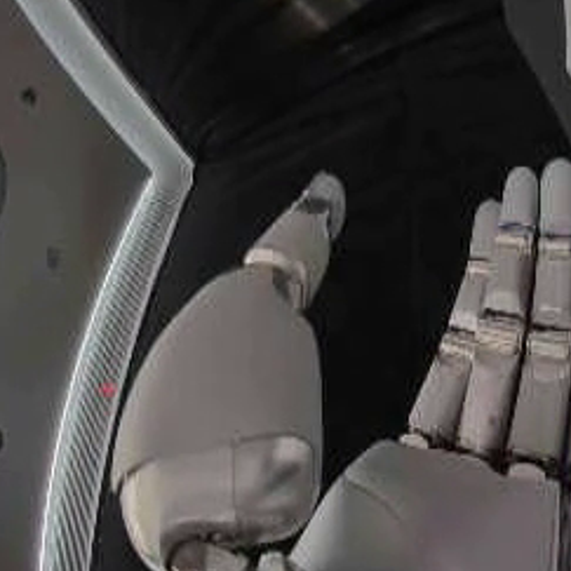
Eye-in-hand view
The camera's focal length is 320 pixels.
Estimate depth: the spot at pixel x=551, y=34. 0.267 m.
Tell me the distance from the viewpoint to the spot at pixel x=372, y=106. 1.029 m.
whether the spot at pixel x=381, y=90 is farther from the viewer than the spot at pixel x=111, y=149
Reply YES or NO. NO.
